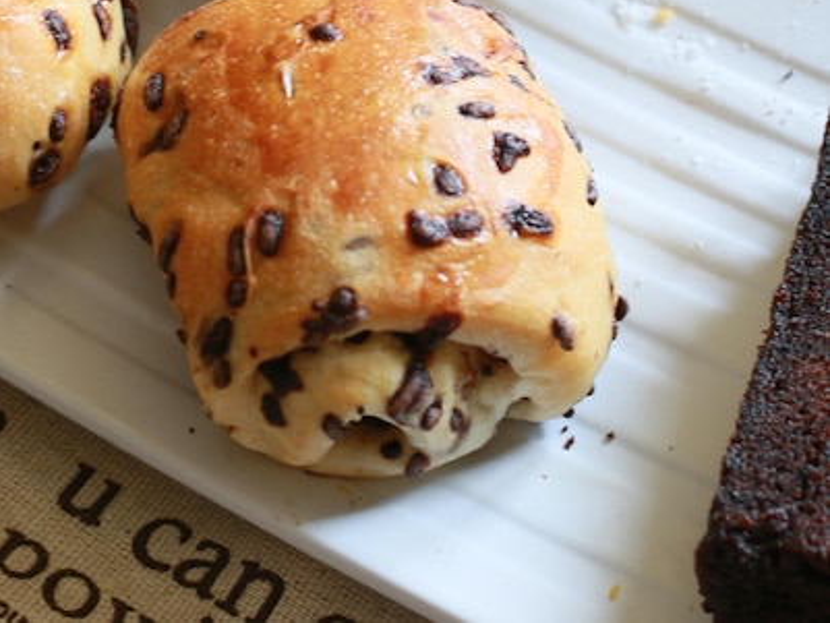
the bread crust located at (365, 224) camera depth = 36.2 cm.
lens-to-surface at (750, 241) distance = 40.7 cm.
sensor-to-surface at (456, 77) distance = 37.8 cm.
depth reading for the surface at (410, 143) = 36.8 cm.
